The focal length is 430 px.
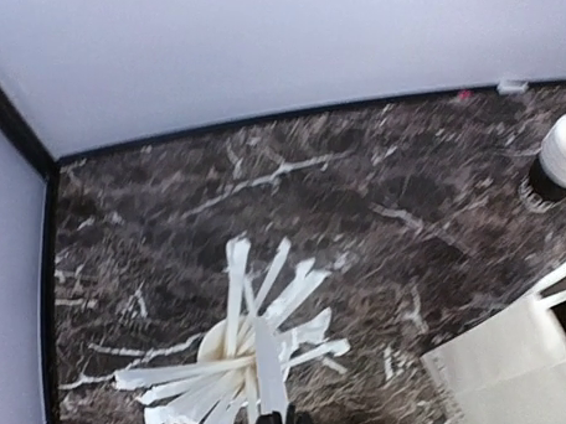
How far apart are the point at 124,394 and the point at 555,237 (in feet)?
2.10

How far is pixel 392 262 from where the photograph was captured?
54.6 centimetres

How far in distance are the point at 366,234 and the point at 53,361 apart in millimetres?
458

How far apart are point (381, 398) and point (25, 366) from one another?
471mm

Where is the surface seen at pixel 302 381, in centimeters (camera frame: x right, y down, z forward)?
(2.3, 20.1, 48.0)

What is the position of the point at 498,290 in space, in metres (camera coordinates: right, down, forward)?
(0.292, 0.107, 0.522)

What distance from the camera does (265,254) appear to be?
0.56 metres

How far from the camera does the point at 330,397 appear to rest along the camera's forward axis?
470 mm

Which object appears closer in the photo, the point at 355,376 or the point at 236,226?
the point at 355,376

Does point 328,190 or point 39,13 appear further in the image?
point 328,190

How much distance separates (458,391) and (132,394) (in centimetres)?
38.0

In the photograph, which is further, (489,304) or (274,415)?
(489,304)

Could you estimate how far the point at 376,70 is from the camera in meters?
0.64

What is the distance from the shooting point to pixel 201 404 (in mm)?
295

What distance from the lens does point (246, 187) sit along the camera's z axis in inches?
23.70

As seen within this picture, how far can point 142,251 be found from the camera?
561 millimetres

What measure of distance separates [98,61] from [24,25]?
0.12 m

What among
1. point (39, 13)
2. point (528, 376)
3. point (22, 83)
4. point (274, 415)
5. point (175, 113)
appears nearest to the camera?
point (274, 415)

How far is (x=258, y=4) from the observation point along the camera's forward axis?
49.5 cm

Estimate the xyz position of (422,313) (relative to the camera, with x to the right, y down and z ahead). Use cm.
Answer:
(17.8, 12.9, 51.3)

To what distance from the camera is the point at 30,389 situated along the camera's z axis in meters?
0.48

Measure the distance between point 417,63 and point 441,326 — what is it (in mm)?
406

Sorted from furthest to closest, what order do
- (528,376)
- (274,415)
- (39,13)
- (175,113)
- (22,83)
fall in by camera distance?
(175,113) → (22,83) → (39,13) → (528,376) → (274,415)
